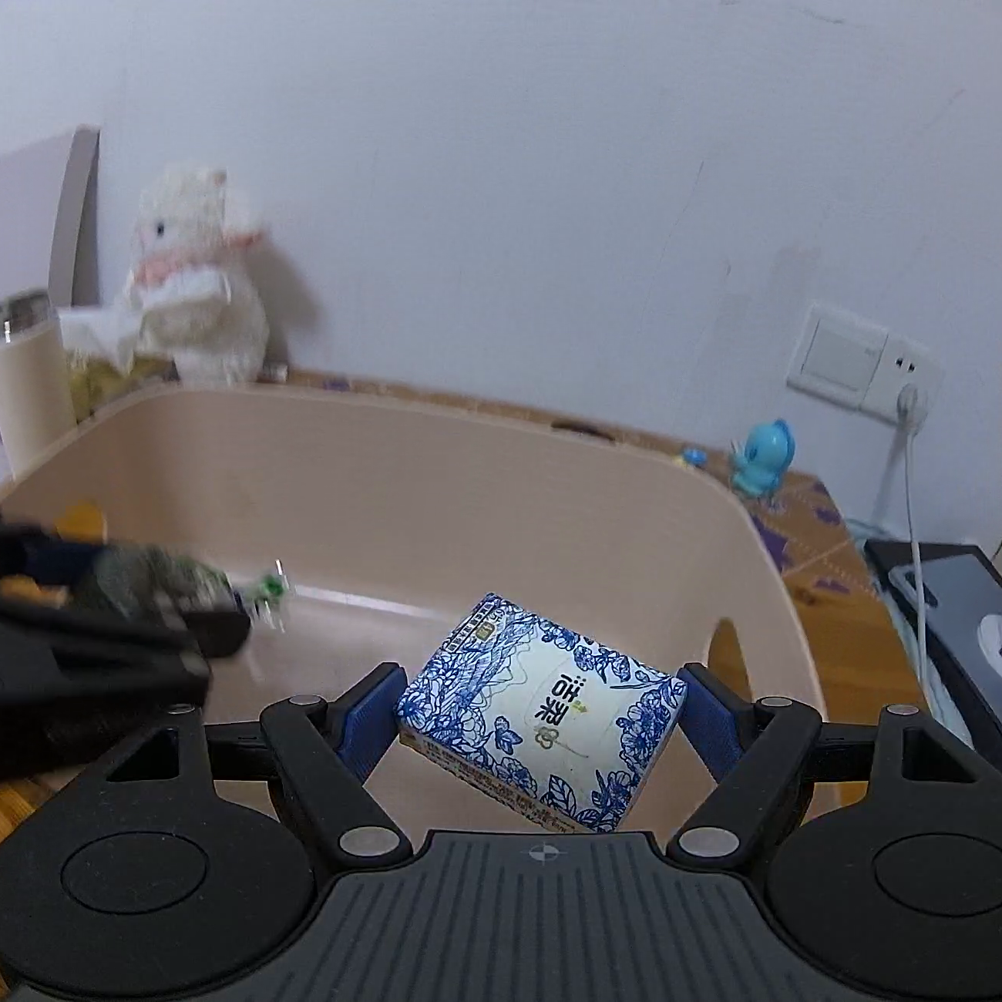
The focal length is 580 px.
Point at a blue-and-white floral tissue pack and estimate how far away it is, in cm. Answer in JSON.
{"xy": [544, 718], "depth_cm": 12.1}
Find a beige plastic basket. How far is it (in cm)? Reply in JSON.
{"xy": [398, 512], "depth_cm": 27.8}
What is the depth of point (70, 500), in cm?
19.3
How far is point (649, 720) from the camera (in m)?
0.12
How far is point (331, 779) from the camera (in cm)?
6.9
